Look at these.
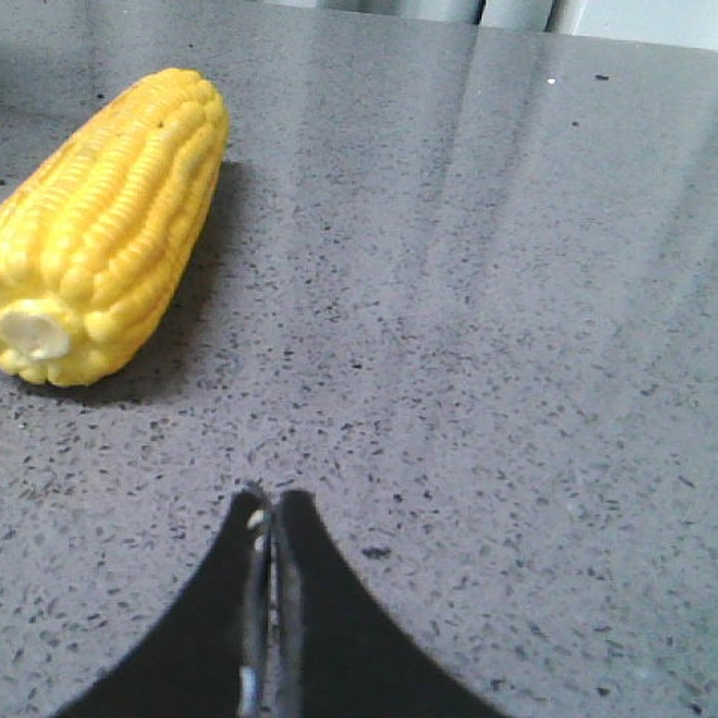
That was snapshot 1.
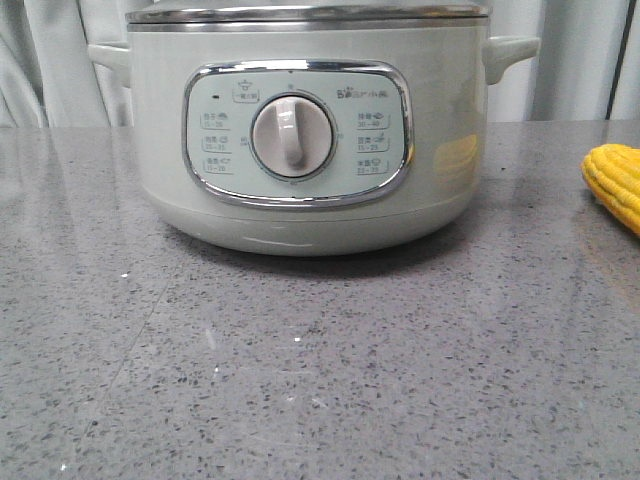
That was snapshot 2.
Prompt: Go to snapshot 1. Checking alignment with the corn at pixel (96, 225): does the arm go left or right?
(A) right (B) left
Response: (B)

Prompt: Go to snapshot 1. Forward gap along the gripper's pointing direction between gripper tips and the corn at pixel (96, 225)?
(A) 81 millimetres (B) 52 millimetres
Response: (A)

